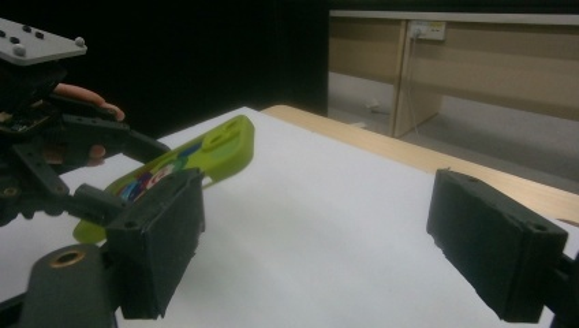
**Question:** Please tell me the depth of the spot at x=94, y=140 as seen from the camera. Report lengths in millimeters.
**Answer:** 244mm

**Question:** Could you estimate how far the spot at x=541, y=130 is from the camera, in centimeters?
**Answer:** 178.5cm

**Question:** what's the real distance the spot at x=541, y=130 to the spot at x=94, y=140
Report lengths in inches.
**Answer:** 90.3in

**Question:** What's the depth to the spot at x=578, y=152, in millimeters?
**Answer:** 1587mm

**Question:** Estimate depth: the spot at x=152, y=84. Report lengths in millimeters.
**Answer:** 1046mm

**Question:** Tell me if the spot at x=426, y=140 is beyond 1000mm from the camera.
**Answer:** yes

